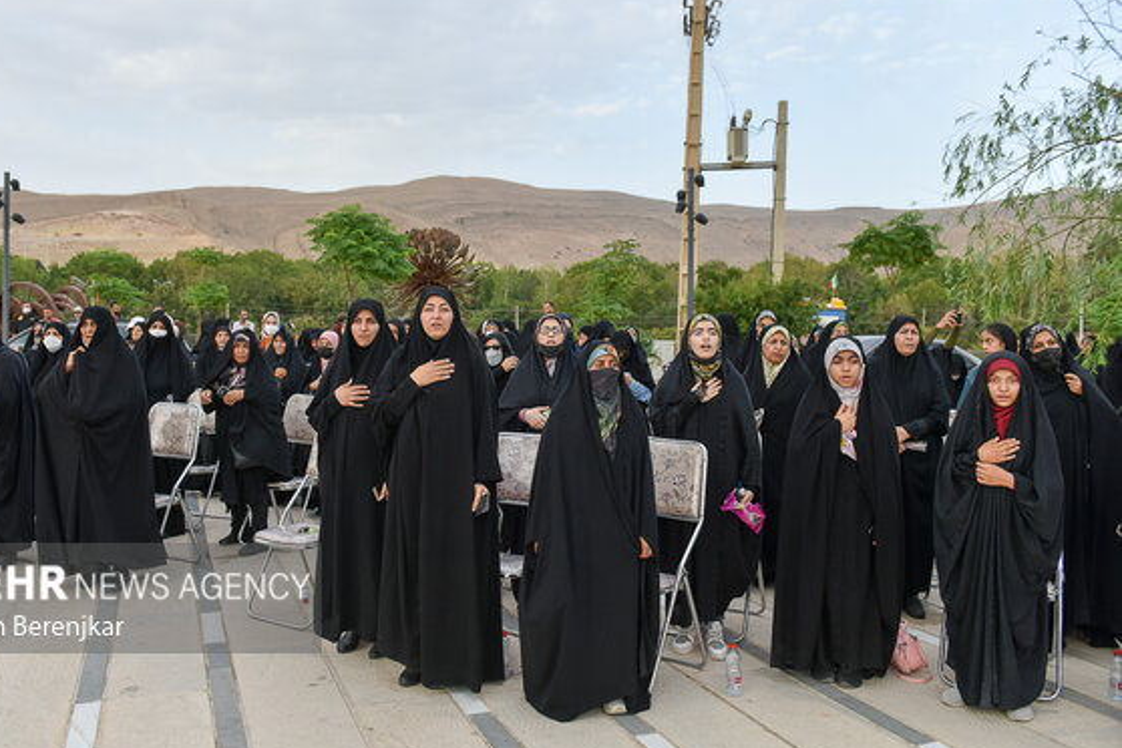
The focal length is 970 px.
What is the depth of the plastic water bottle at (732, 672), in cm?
457.0
